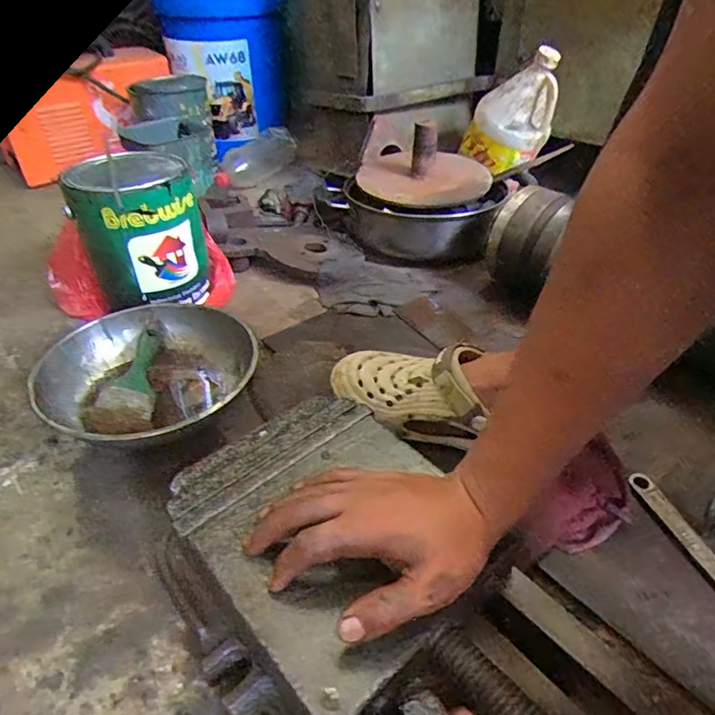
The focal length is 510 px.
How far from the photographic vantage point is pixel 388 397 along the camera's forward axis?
53.4 centimetres

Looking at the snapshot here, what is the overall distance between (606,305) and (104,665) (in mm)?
447

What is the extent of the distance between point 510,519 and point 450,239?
644 millimetres

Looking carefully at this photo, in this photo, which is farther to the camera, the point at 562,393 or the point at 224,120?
the point at 224,120

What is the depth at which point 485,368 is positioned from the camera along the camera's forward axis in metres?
0.51

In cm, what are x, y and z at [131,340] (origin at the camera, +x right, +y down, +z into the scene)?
(-31.9, -2.5, 71.5)

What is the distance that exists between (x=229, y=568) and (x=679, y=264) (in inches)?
12.49

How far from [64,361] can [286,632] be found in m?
0.51

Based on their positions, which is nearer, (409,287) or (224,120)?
(409,287)

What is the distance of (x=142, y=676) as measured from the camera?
0.39 m

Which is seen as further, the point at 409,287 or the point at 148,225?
the point at 409,287

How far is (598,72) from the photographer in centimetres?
95.8

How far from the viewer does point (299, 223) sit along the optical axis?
41.50 inches

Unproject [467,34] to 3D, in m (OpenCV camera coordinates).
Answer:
(0.221, -0.648, 1.017)

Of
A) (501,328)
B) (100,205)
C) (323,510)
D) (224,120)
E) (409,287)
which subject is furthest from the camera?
(224,120)

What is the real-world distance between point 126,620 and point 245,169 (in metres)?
1.09

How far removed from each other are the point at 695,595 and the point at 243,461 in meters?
0.39

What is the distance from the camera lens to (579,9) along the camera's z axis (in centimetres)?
90.2

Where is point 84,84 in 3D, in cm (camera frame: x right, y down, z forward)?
(-78.4, -78.3, 145.3)

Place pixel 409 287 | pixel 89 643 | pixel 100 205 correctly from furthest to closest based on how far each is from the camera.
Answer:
1. pixel 409 287
2. pixel 100 205
3. pixel 89 643

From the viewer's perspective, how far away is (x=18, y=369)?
0.72 metres

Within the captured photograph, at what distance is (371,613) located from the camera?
0.28 metres

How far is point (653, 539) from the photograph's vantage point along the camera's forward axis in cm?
46.0
